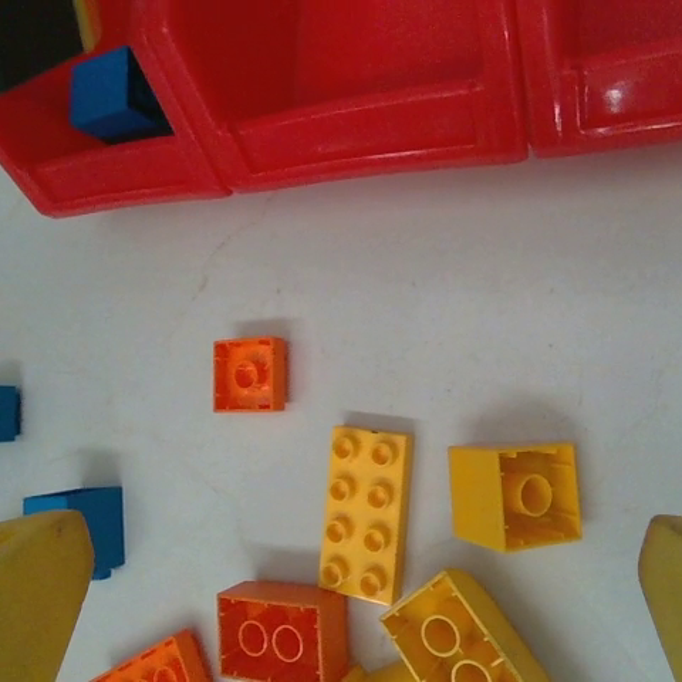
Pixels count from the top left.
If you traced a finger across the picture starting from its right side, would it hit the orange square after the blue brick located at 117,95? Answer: No.
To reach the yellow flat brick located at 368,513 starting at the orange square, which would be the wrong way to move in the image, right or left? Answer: Left.
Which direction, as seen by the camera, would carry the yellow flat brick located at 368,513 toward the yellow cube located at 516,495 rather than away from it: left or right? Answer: Right.
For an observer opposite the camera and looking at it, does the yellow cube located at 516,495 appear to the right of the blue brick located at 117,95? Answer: No.
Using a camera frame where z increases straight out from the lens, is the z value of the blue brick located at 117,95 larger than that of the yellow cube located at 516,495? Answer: Yes.
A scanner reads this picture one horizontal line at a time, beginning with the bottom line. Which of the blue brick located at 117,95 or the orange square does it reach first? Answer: The orange square.
